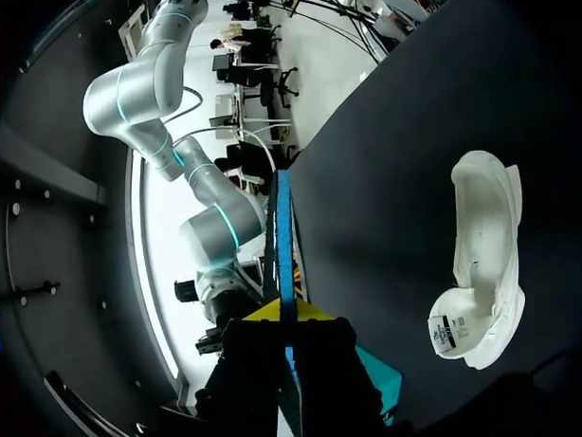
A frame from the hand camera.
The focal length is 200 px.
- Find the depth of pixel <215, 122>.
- Approx. 2760 mm.
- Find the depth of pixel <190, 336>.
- Approx. 2643 mm.
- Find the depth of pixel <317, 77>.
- Approx. 1920 mm.
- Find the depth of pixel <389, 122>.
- Approx. 329 mm.
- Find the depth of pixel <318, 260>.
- Approx. 739 mm.
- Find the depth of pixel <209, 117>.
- Approx. 3111 mm.
